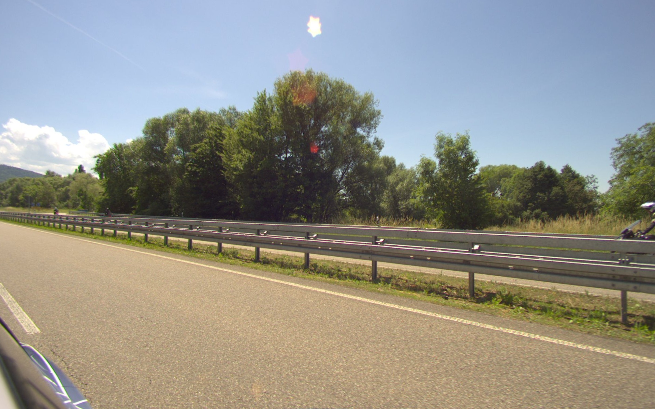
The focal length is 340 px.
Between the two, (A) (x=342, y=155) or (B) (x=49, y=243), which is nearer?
(B) (x=49, y=243)

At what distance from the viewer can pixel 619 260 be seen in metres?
4.82

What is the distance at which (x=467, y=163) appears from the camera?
2008cm

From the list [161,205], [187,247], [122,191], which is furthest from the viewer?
[122,191]

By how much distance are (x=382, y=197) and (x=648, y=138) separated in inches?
1175

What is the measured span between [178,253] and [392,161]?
68649 mm

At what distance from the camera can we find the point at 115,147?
65.9 metres

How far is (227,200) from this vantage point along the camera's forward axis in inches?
1658

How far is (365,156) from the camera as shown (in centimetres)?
3556

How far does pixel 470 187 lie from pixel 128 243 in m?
18.5

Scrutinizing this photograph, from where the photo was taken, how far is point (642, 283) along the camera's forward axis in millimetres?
4217

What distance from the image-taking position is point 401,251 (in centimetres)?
639

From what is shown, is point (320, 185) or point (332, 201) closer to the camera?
point (320, 185)

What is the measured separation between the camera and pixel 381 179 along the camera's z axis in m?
39.8

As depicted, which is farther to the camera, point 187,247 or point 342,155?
point 342,155

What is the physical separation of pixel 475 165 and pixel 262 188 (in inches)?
812

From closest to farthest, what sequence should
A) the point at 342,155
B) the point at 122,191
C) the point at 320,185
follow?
1. the point at 320,185
2. the point at 342,155
3. the point at 122,191

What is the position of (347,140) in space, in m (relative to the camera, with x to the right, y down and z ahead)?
(2.87, -7.00, 39.09)

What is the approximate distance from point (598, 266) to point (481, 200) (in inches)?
673

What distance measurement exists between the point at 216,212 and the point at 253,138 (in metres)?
12.7

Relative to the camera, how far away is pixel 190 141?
48625mm

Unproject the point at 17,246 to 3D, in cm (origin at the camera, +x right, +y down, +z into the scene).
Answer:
(-1277, 175, 1424)

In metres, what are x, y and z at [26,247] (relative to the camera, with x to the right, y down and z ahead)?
(-11.93, 1.74, 13.73)
